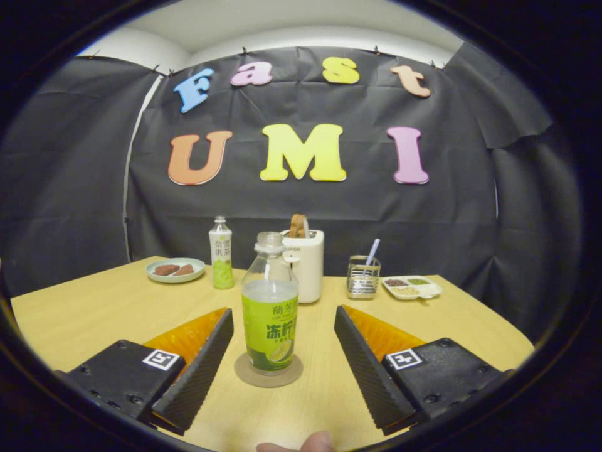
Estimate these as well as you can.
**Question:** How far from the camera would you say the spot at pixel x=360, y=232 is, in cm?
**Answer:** Approx. 71.2 centimeters.

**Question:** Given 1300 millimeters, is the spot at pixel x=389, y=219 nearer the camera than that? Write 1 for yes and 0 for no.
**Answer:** 1

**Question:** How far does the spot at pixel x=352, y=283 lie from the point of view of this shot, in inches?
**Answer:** Approx. 19.5 inches.

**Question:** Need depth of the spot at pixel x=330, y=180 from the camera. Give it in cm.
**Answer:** Approx. 72.7 centimeters.

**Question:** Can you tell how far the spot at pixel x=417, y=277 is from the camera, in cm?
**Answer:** Approx. 54.1 centimeters.

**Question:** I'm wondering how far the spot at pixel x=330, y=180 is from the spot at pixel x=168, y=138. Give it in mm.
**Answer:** Approx. 820 millimeters.

